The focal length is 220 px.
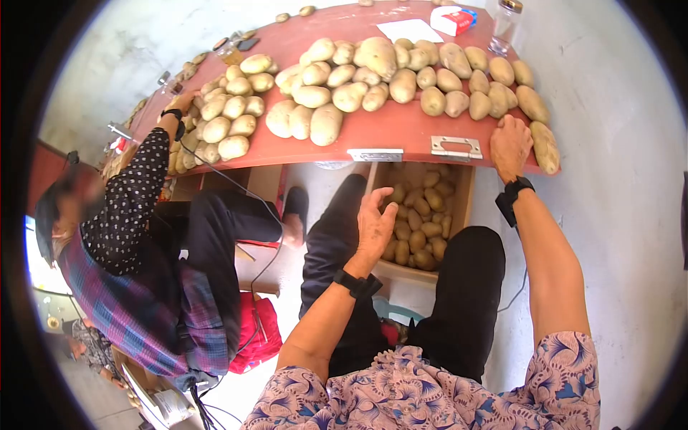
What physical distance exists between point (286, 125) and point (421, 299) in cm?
68.4

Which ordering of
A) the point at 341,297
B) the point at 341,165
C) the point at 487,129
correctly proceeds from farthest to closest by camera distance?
the point at 341,165 → the point at 487,129 → the point at 341,297

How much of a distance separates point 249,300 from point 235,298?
0.064 meters

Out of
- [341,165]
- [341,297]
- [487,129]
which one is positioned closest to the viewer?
[341,297]

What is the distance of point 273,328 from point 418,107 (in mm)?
695

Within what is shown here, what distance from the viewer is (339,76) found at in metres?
0.376

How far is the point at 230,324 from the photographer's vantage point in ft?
1.296

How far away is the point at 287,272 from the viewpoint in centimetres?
80.1

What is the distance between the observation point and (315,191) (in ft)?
2.818

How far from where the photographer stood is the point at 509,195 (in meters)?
0.314

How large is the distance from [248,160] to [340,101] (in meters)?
0.253

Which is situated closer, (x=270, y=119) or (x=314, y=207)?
(x=270, y=119)

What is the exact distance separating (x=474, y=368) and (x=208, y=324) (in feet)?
1.806

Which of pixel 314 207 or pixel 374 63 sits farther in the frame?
pixel 314 207

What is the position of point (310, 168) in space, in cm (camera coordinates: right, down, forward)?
(-21.6, -22.0, 86.1)

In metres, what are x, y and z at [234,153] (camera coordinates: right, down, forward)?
(-0.296, -0.158, 0.425)

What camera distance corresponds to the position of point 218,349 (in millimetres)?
347

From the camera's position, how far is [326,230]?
49.7 cm

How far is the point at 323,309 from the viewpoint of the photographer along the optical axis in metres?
0.311

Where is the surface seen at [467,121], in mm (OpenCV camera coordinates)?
(211, -206, 383)

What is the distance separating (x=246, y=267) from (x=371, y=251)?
74.9cm

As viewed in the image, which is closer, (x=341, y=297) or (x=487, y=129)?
(x=341, y=297)

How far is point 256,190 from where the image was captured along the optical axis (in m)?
0.653
